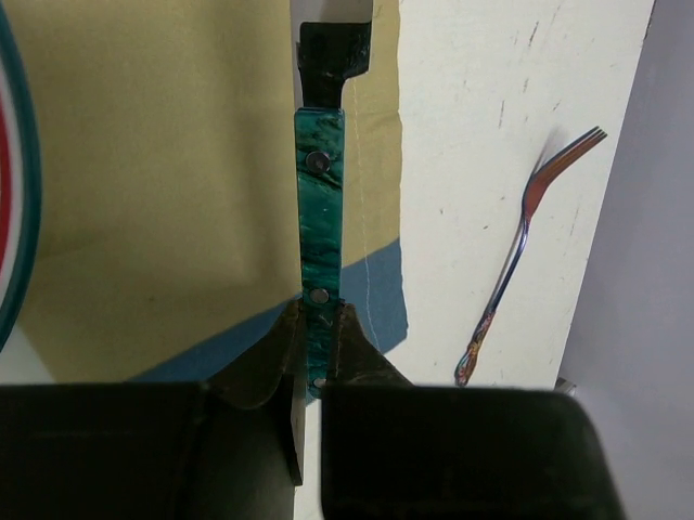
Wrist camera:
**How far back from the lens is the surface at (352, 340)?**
Estimated at 0.104 meters.

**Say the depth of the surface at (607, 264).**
About 0.460 meters.

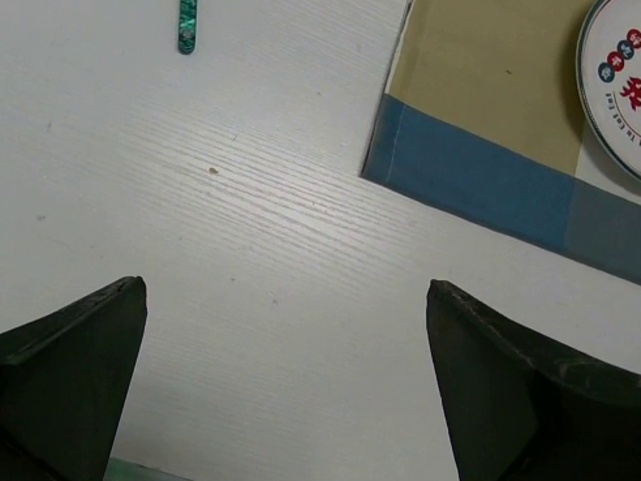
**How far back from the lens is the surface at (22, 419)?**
Estimated at 0.086 meters.

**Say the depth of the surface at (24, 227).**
About 0.332 meters.

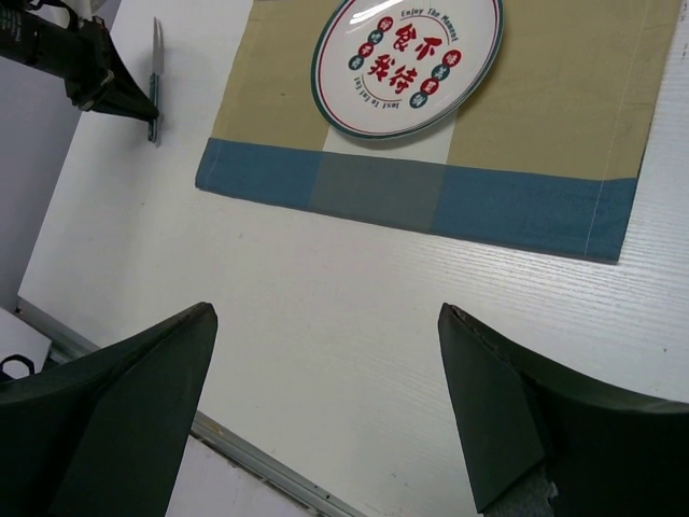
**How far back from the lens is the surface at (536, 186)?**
Estimated at 0.346 meters.

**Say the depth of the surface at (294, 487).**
About 0.400 meters.

